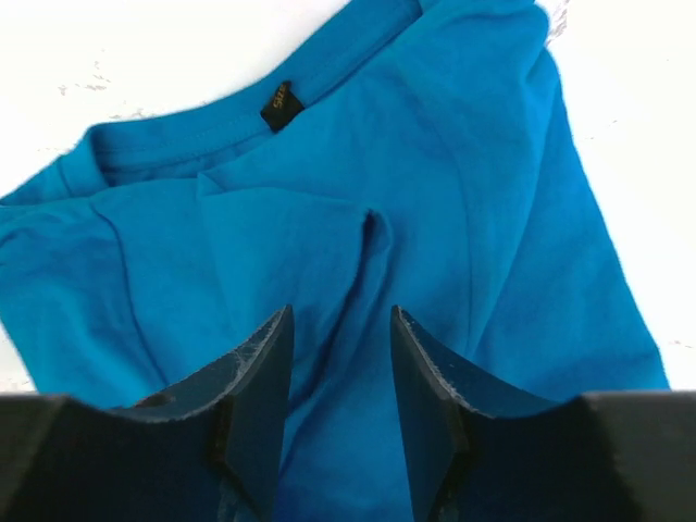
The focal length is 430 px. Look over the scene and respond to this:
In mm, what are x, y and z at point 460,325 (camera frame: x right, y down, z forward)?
(42, 24, 157)

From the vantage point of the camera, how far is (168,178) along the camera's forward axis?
0.588 ft

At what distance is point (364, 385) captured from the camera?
16.2 centimetres

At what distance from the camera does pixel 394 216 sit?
0.165m

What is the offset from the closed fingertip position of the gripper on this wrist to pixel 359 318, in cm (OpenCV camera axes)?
(0.7, 0.1, 1.3)

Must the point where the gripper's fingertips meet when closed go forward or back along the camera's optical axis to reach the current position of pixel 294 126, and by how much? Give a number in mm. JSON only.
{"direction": "forward", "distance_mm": 24}

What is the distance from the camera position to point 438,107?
0.509 feet

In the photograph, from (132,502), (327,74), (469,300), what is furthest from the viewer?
(327,74)

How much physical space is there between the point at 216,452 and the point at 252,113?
0.492 feet

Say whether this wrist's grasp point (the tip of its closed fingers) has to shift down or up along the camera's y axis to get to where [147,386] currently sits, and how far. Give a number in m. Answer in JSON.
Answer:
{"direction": "down", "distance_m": 0.028}

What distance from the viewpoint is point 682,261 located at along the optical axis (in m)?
0.168

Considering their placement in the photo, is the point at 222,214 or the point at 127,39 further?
the point at 127,39

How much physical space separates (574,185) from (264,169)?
122 millimetres

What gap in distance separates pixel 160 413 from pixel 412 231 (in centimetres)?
11.9

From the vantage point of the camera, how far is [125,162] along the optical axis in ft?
0.592

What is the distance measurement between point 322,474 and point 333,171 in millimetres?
117

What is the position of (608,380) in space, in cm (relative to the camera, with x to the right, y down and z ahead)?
(9.8, 4.4, 15.8)

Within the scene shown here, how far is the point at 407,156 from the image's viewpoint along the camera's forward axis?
0.166 m

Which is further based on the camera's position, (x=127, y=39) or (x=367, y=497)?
(x=127, y=39)

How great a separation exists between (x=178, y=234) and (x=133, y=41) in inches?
3.75

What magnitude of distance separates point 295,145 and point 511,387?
0.125 meters

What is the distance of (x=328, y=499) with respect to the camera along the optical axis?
15.9cm

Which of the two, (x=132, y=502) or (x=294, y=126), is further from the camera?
(x=294, y=126)

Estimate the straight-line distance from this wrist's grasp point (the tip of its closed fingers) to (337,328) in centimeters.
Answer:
1.4

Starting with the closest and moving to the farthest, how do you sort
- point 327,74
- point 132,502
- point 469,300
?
point 132,502, point 469,300, point 327,74

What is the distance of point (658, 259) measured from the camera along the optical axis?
0.168m

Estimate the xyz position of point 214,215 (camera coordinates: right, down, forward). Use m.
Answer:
(-0.049, -0.017, 0.160)
